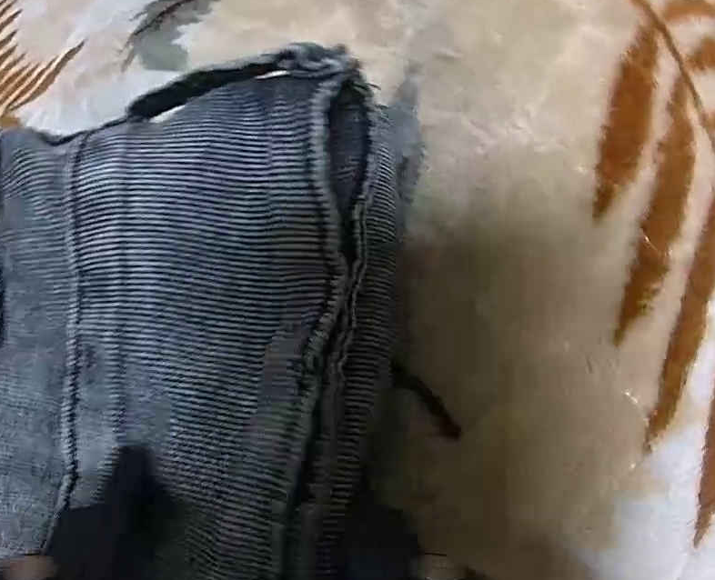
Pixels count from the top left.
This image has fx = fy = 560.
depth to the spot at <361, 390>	110 millimeters
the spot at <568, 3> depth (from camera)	107 millimeters
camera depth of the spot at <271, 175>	111 millimeters
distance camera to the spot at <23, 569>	68 millimeters
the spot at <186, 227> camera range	112 millimeters
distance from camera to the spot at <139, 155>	117 millimeters
